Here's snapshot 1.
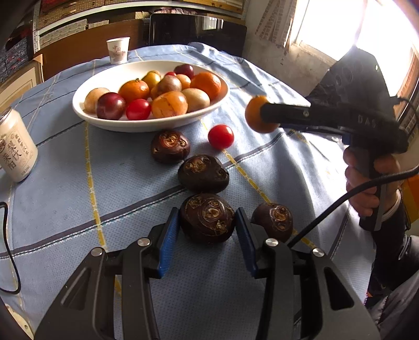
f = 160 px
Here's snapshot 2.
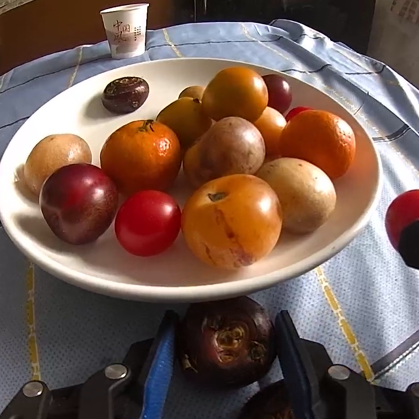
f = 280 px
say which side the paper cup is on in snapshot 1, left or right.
left
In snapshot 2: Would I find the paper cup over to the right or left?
left
